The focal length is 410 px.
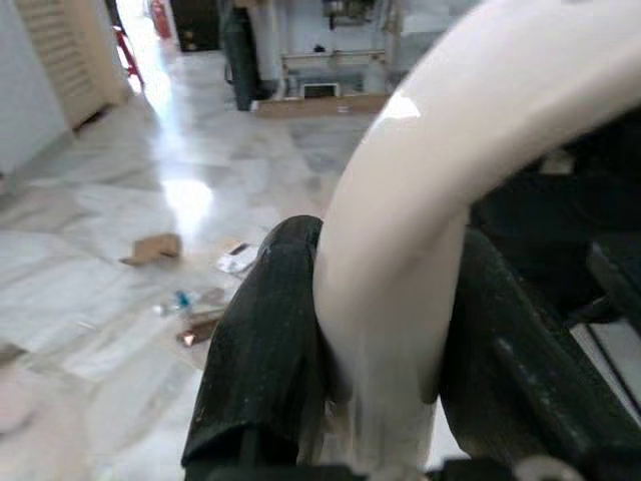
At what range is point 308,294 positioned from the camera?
0.203 ft

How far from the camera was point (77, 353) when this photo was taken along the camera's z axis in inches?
40.93

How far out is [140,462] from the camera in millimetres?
833

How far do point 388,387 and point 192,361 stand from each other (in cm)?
103.5

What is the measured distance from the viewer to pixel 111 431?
882mm

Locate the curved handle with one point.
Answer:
(401, 242)

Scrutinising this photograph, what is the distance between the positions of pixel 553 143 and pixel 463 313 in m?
0.03

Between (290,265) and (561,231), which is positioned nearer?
(290,265)

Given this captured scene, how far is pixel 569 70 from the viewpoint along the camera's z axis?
0.06 m

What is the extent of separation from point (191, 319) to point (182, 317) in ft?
0.10

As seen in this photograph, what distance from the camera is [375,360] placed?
0.06 m

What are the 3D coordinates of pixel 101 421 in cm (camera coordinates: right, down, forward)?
(-48.4, 41.4, 89.7)

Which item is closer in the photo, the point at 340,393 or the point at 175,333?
the point at 340,393

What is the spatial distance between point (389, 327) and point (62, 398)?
113.7 centimetres

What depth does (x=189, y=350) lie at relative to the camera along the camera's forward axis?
1.03 meters

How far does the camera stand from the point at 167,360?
1.01 meters

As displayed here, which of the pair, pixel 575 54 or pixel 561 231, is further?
pixel 561 231

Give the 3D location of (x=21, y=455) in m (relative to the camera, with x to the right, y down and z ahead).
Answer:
(-0.625, 0.463, 0.854)
